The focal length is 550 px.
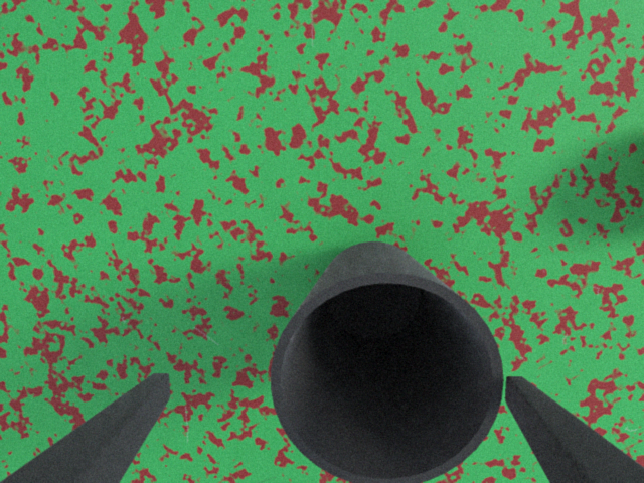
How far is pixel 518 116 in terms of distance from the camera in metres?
0.224

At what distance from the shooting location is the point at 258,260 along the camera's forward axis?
0.793 ft

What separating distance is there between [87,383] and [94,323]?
0.030 meters

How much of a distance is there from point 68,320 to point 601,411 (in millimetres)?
244

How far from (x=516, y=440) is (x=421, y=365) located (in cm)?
8.1

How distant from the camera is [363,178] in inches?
9.14

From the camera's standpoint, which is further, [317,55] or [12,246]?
[12,246]

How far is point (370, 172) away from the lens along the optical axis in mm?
232

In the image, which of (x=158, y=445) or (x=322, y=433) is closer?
(x=322, y=433)

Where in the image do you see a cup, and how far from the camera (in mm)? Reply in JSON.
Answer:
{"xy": [385, 370], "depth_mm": 218}

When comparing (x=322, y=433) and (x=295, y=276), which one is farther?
(x=295, y=276)

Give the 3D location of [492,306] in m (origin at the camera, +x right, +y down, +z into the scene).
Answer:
(0.074, 0.028, 0.241)

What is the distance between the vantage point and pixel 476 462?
257 mm

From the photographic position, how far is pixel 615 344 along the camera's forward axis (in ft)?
0.793

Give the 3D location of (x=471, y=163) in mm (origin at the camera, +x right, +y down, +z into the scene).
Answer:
(62, -32, 229)

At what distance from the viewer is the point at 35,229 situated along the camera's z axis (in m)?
0.244

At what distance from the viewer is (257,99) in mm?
228

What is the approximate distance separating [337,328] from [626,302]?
12.4 cm
